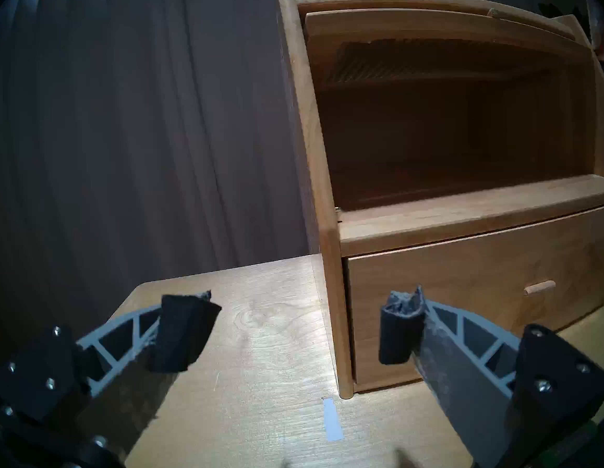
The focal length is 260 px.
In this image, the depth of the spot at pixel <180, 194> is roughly 1028 mm.
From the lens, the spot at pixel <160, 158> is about 978 mm away.
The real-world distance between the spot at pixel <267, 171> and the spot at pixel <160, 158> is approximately 441 mm.
